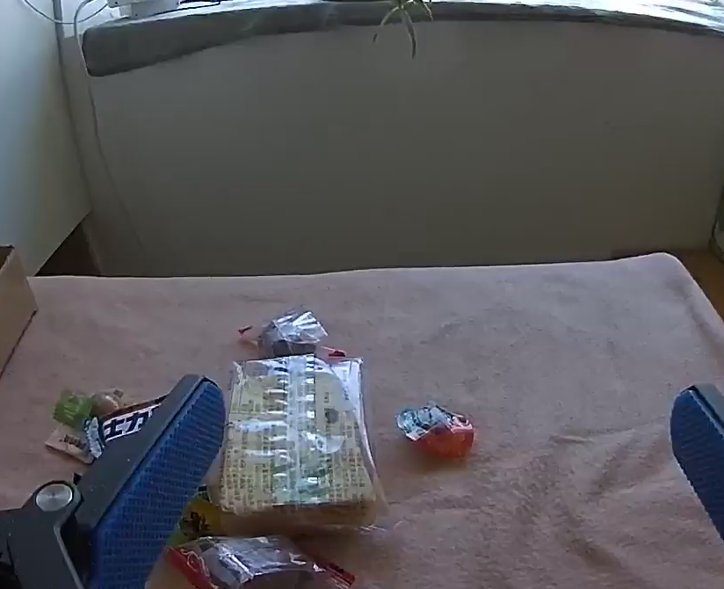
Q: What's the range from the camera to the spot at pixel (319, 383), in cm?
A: Approx. 31.6 centimetres
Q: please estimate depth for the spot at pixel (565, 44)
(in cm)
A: Approx. 71.7 centimetres
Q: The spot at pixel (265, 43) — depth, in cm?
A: Approx. 73.7 centimetres
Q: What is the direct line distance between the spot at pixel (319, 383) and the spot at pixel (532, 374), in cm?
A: Approx. 14.7 centimetres
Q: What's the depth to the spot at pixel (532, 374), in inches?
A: Approx. 14.1 inches
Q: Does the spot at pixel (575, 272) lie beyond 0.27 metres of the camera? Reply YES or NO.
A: YES
